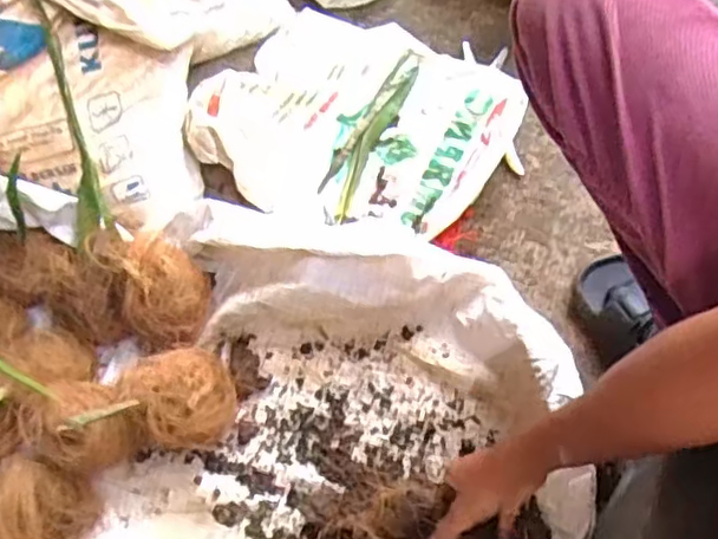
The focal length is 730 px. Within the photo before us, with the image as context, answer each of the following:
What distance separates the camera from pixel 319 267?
0.740 m

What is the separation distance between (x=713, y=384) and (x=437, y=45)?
0.609 meters

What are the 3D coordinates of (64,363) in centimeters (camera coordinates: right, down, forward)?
(-28.9, 9.3, 72.5)

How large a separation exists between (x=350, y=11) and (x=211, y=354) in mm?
476

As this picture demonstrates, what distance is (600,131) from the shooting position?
46.9cm

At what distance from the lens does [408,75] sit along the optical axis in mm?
882

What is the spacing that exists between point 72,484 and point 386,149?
48.6 centimetres

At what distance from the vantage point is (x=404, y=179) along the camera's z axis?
2.751 ft

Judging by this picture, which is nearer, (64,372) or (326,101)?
(64,372)

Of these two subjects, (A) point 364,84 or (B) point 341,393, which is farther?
(A) point 364,84

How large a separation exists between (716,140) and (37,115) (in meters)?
0.588

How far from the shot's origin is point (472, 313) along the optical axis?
29.64 inches

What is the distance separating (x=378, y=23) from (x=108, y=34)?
1.136ft

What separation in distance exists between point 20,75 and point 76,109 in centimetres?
5.4

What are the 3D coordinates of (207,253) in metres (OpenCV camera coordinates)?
(-0.163, -0.017, 0.793)

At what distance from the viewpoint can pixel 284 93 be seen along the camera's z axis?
817mm

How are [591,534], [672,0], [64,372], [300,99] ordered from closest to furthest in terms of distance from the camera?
[672,0] < [591,534] < [64,372] < [300,99]

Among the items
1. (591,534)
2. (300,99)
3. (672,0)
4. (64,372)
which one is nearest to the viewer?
(672,0)

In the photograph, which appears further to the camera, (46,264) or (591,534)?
(46,264)

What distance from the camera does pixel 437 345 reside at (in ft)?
2.516

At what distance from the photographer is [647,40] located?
17.94 inches

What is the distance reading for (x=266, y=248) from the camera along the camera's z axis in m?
0.738

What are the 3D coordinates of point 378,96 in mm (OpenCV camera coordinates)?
(24, -205, 866)
